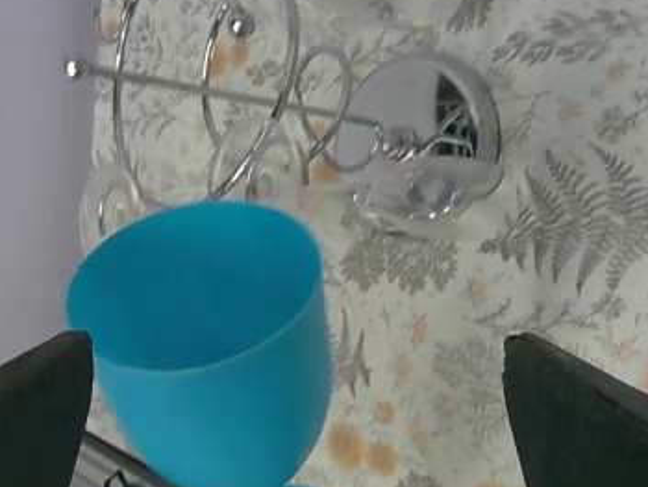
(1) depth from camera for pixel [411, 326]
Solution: About 587 millimeters
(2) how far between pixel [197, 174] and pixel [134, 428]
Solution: About 574 millimeters
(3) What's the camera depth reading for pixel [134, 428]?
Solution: About 226 millimeters
